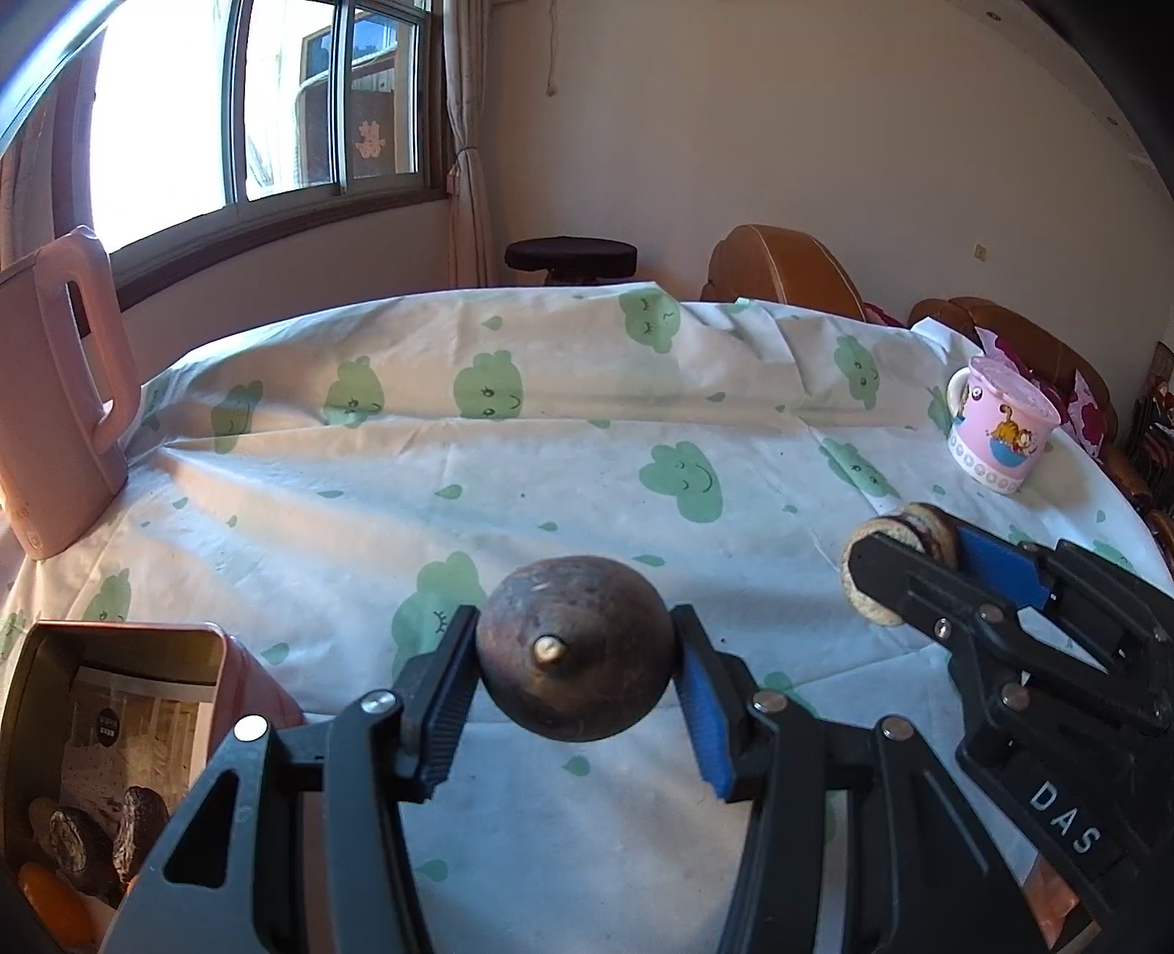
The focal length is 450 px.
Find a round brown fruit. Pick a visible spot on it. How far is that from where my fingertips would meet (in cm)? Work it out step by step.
Where the fingertips would meet: at (573, 619), depth ≈ 13.1 cm
Round brown fruit: at (576, 657), depth ≈ 8.7 cm
Forward = object depth − fingertip depth = 8.7 − 13.1 = -4.4 cm
Right of the fingertips ≈ 0.1 cm
Down from the fingertips ≈ -0.4 cm
Distance = √(forward² + right² + down²) = √((-4.4)² + 0.1² + (-0.4)²) = 4.4 cm
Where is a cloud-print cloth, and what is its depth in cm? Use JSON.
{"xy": [587, 455], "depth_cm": 25.1}
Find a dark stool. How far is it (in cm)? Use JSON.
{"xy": [569, 257], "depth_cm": 169.0}
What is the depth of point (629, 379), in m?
0.280
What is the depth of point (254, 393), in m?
0.255
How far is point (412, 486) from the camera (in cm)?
22.2
